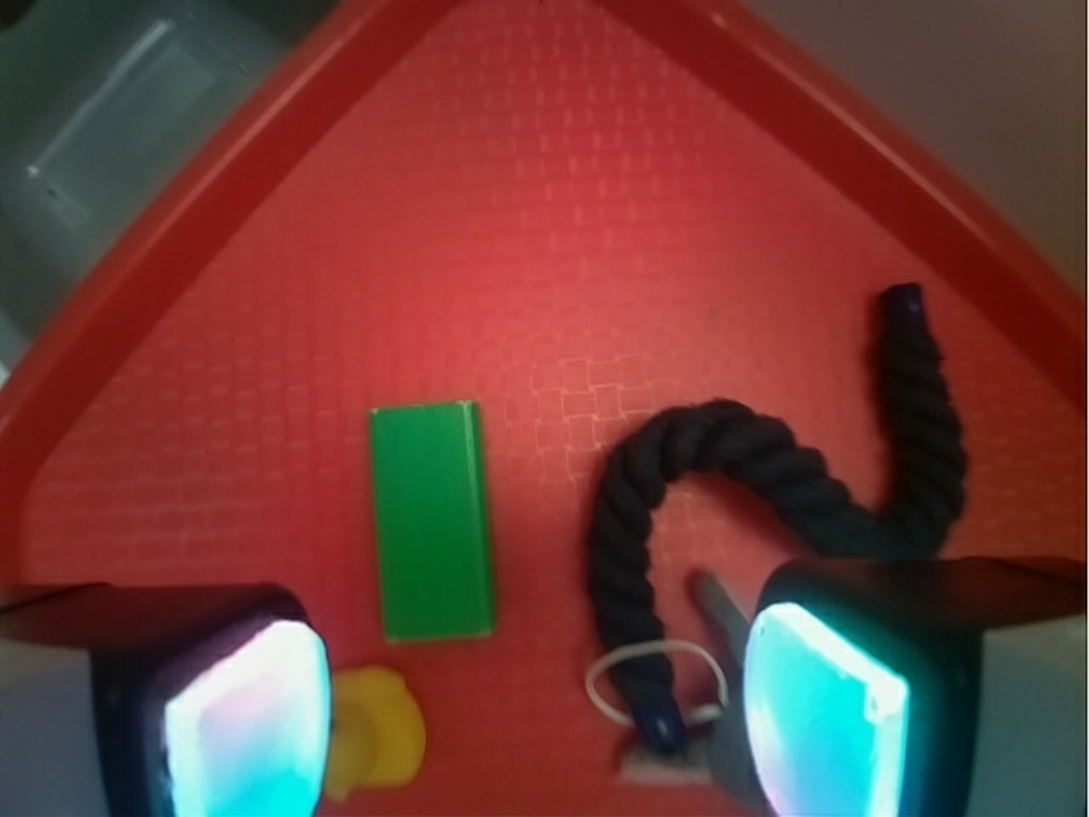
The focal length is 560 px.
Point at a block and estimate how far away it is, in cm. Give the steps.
Pixel: (429, 519)
Edges: (423, 406), (441, 638)
Apparent size = √((441 - 423)² + (638 - 406)²) = 233 px
True size ≈ 6.2 cm
Distance = focal length · true size / apparent size = 560 · 6.2 / 233 = 14.9 cm
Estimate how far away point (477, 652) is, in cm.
16.1
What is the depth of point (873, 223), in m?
0.173
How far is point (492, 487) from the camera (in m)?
0.165
